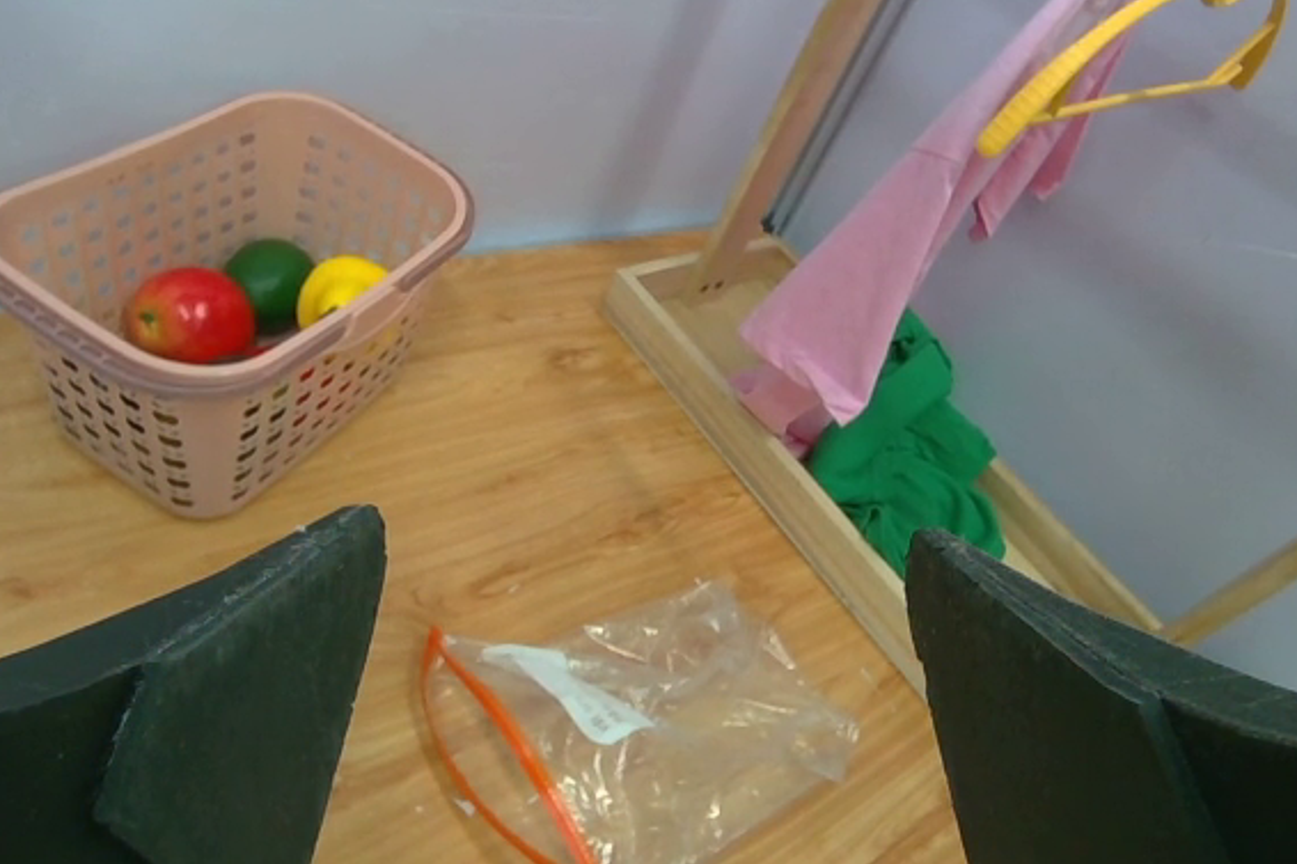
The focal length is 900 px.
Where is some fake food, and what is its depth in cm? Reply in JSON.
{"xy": [191, 312], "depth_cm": 62.1}
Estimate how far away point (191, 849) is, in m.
0.088
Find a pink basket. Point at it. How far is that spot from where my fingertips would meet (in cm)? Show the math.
Where the fingertips would meet: pixel (639, 534), depth ≈ 14.9 cm
Pink basket: pixel (195, 429), depth ≈ 51.7 cm
Forward = object depth − fingertip depth = 51.7 − 14.9 = 36.8 cm
Right of the fingertips ≈ -26.0 cm
Down from the fingertips ≈ -1.5 cm
Total distance = √(forward² + right² + down²) = √(36.8² + (-26.0)² + (-1.5)²) = 45.1 cm
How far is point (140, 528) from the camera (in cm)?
59.0
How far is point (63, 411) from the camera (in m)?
0.574
